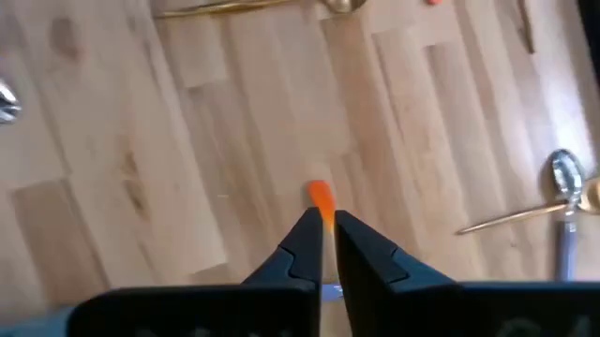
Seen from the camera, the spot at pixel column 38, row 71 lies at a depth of 22 cm.
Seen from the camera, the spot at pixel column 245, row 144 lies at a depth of 25 cm.
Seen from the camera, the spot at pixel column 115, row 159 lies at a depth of 23 cm.
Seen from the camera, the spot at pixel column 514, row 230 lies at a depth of 30 cm.
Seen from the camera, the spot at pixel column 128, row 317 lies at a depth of 3 cm.
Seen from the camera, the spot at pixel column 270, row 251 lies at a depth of 26 cm.
